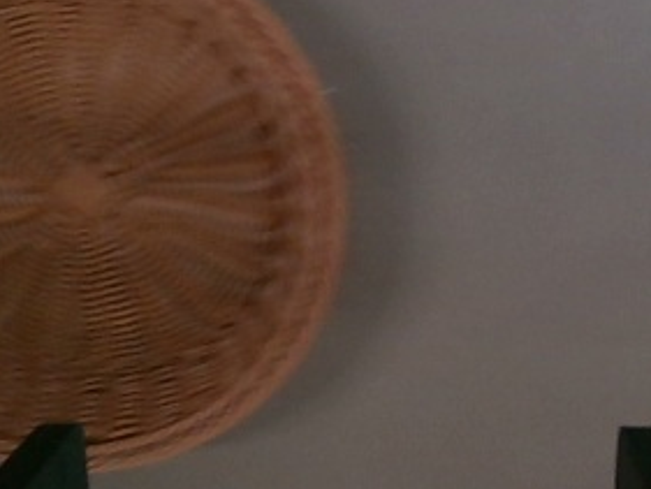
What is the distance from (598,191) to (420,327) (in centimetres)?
13.0

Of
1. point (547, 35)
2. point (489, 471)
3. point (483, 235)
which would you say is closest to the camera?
point (547, 35)

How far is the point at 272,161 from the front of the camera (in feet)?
1.637

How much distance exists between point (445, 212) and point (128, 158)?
0.589ft

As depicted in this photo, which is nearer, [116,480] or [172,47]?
[172,47]

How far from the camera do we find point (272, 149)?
1.632ft

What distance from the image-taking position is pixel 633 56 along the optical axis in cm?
47.8

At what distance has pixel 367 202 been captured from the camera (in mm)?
515

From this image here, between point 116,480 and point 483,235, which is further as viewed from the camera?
point 116,480

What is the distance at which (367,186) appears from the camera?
0.512m

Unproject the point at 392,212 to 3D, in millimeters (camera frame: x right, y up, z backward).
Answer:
(39, 19, -514)

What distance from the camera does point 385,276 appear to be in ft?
1.719

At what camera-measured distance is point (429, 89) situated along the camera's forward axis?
19.49 inches

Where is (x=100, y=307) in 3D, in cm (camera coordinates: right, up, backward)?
(-12.6, -3.4, -53.5)

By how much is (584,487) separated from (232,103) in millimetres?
308

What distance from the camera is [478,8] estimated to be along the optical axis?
1.580ft

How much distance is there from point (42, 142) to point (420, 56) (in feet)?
0.706

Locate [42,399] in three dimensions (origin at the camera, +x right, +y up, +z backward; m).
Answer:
(-0.157, -0.085, -0.536)

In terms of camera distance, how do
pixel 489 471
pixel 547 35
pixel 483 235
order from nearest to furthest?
pixel 547 35 → pixel 483 235 → pixel 489 471

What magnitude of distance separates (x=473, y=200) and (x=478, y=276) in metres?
0.045

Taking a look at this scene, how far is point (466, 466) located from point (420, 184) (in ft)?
0.570

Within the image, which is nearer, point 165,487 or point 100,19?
point 100,19

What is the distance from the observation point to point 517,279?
51.6 cm
